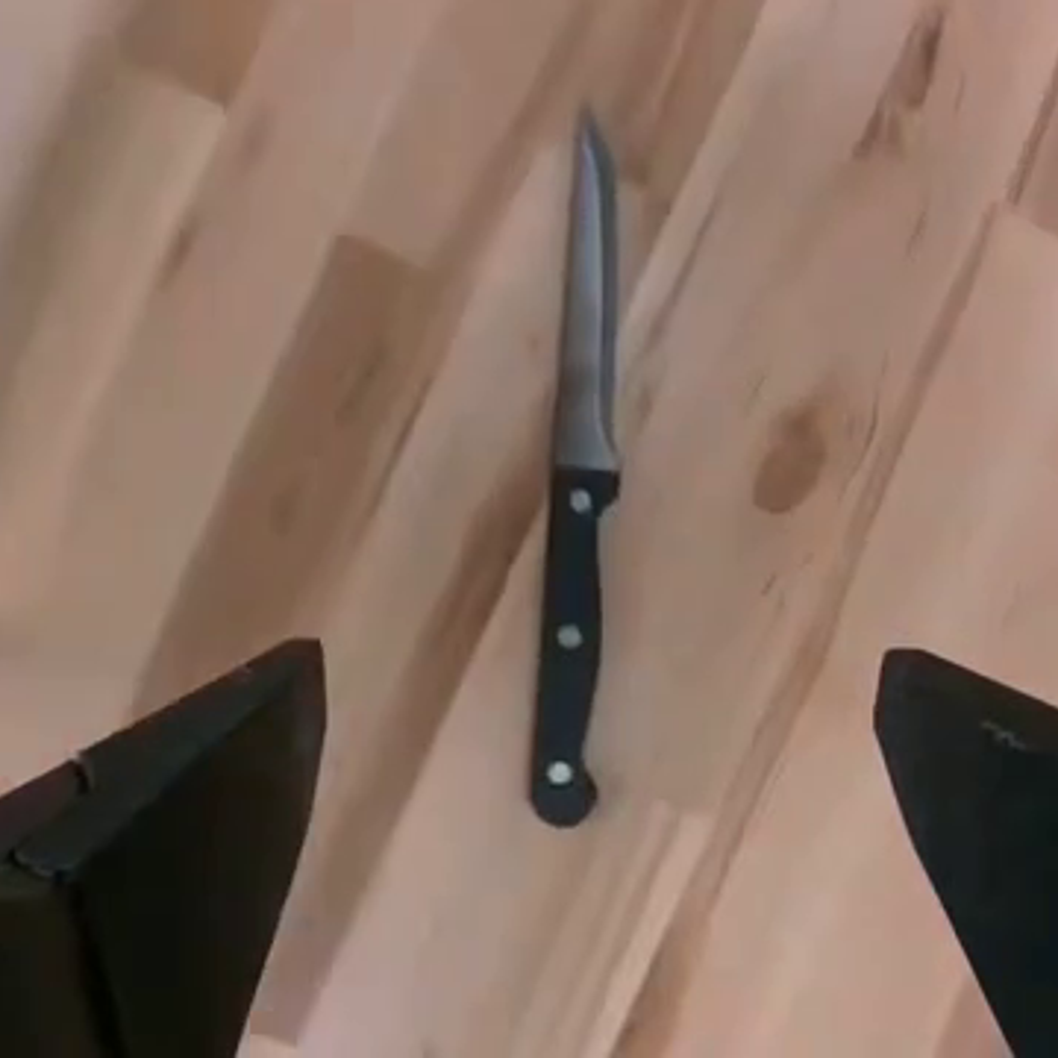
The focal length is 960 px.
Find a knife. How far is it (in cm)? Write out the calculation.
Position in the image: (571, 574)
Opposite edges: (561, 827), (605, 138)
Apparent size = √((605 - 561)² + (827 - 138)²) = 690 px
Real size ≈ 20.5 cm
Depth = focal length × real size / apparent size = 960 × 20.5 / 690 = 28.5 cm
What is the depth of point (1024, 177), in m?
0.293
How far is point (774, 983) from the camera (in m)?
0.292
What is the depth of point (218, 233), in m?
0.280
